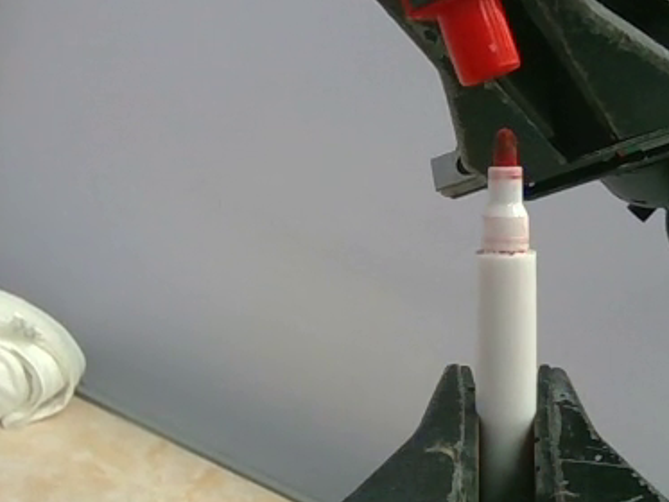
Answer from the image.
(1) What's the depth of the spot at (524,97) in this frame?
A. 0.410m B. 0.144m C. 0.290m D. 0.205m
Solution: B.
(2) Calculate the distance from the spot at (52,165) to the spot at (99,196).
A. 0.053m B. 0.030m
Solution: A.
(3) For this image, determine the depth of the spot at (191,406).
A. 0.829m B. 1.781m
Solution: A.
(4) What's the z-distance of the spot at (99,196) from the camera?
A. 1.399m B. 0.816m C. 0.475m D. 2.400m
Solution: B.
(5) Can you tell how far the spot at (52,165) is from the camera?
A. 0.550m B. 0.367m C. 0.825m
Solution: C.
